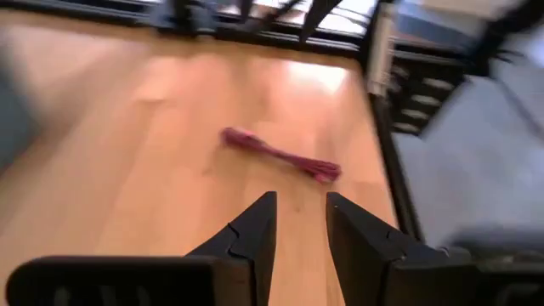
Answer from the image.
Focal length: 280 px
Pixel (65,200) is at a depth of 30.1 cm.
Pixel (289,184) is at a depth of 35.5 cm.
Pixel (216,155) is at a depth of 36.7 cm.
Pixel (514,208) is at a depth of 147.0 cm.
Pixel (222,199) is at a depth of 32.9 cm.
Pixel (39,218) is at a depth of 28.5 cm.
